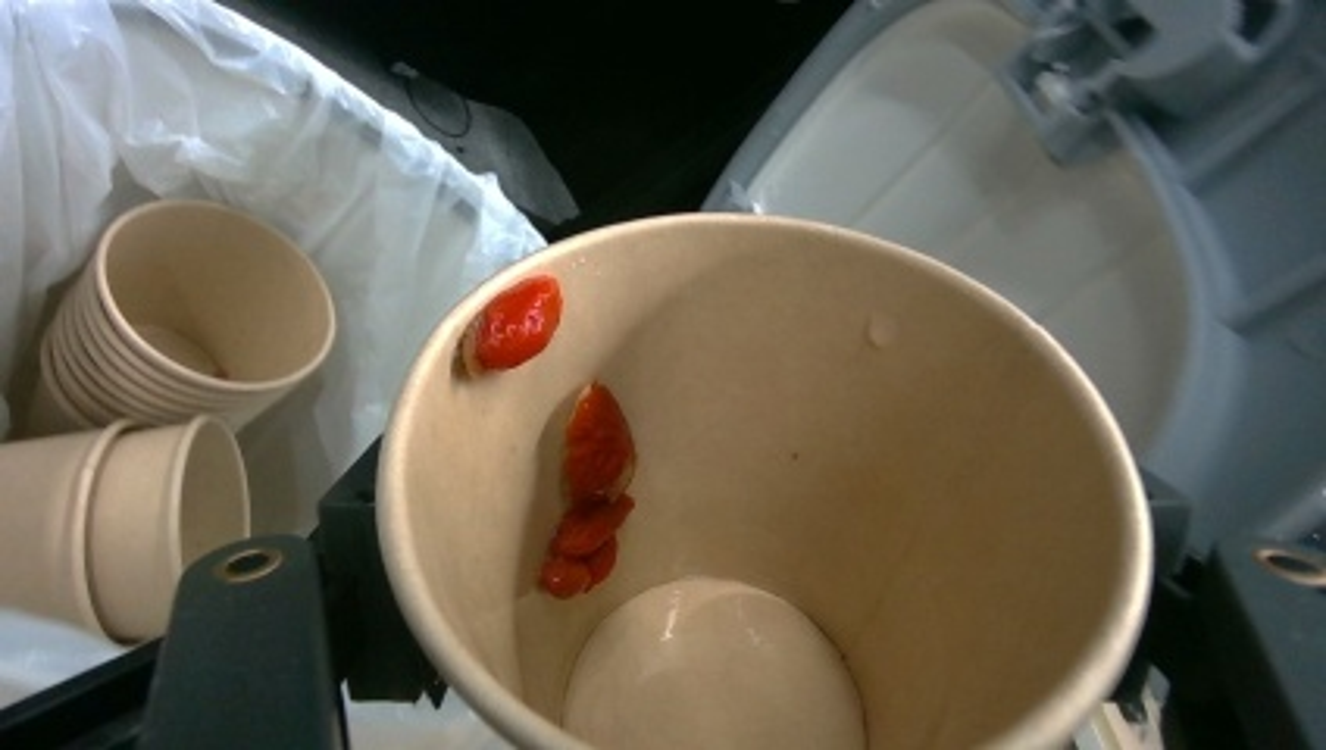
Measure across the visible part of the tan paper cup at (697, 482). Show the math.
Actual size ~ 7.6 cm
Edges: (379, 482), (1136, 482)
Size in pixels = 1136 - 379 = 757 px
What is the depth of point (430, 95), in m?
1.528
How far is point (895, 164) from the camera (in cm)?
20.5
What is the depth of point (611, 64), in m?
1.563
